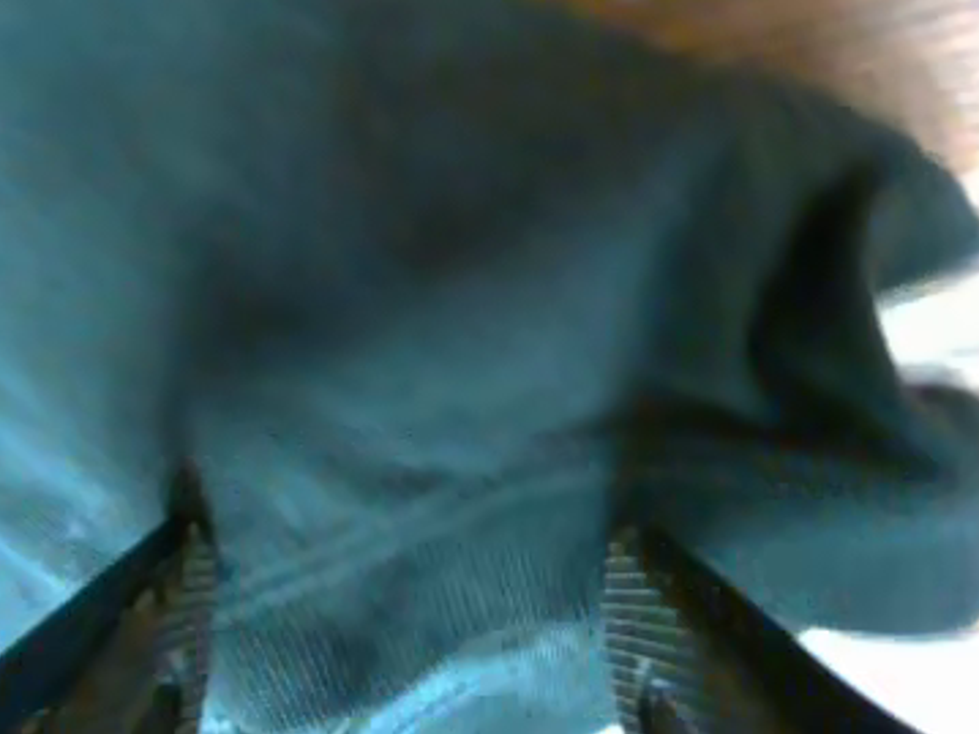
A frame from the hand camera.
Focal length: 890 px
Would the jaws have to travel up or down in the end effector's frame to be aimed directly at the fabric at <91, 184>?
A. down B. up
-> B
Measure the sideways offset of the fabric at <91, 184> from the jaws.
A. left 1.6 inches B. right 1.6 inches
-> A
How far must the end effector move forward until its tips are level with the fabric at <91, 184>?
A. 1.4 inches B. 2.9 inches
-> A
